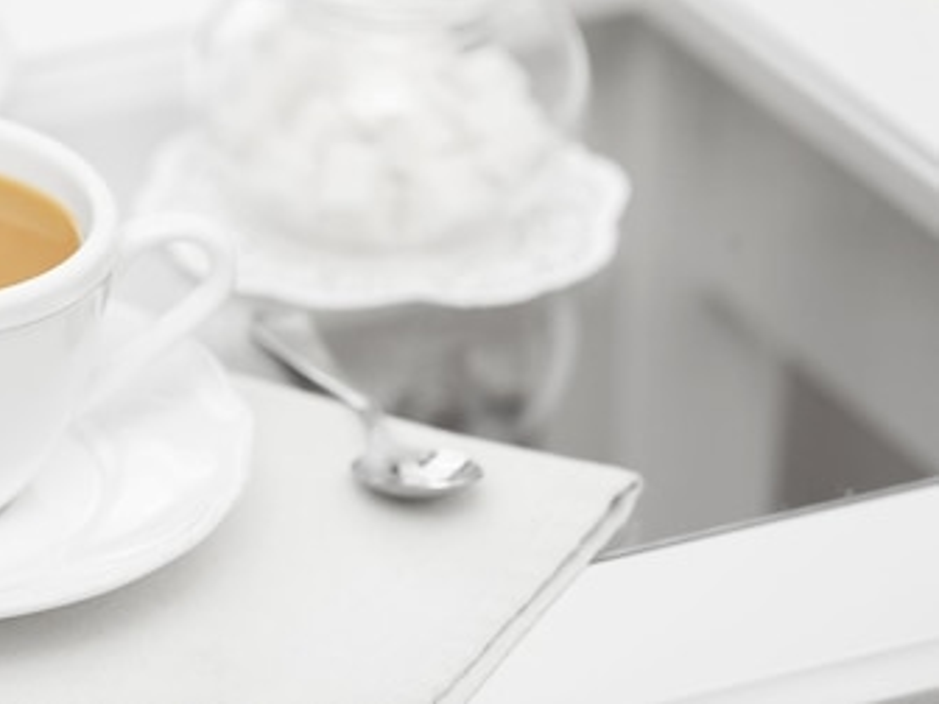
[request] The metal teaspoon is how far from the camera, in mm?
[reply] 994
[request] How much distance separates the camera from the white saucer, in mm?
[reply] 944
